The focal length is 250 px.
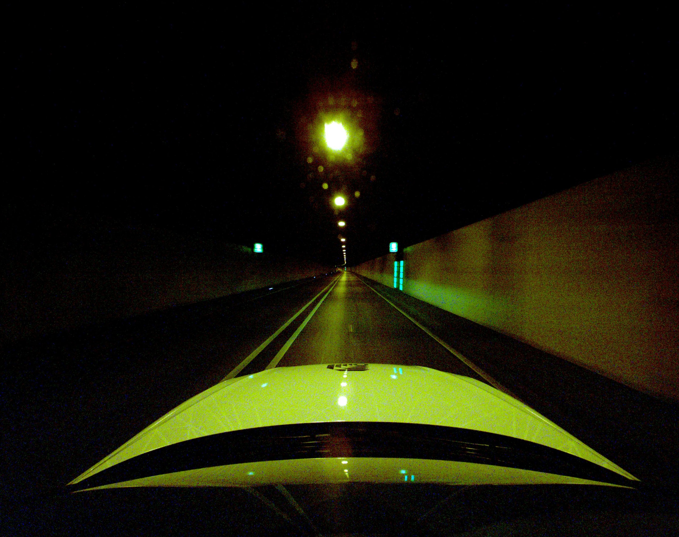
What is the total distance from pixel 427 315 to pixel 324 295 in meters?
7.69

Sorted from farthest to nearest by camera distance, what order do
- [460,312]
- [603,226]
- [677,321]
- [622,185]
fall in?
[460,312] > [603,226] > [622,185] > [677,321]

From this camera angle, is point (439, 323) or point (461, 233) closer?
point (439, 323)

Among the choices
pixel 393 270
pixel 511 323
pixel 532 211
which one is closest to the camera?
pixel 532 211

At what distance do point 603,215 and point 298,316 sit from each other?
7197 mm

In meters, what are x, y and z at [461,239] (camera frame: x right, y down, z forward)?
(3.49, -0.80, 7.57)

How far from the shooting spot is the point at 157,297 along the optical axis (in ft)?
27.5

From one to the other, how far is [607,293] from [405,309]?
6.65 m

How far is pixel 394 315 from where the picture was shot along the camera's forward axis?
8519mm

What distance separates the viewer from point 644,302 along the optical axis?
9.43ft

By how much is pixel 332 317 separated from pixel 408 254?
7.33 metres

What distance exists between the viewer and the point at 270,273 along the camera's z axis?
20695mm

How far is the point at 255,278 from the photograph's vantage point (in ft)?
56.7

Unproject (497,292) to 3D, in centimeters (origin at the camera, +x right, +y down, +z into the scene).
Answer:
(339, 56, 564)

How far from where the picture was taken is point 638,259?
9.67ft

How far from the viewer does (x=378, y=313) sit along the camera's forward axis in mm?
8893

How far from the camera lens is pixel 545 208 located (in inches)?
171

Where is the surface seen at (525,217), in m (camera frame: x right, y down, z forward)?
(3.44, -0.93, 4.83)

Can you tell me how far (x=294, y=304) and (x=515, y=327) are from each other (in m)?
8.07

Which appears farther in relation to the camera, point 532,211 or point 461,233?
point 461,233

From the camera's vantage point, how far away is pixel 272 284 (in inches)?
835

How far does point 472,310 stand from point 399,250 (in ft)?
32.2

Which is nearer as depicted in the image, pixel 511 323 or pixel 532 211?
pixel 532 211
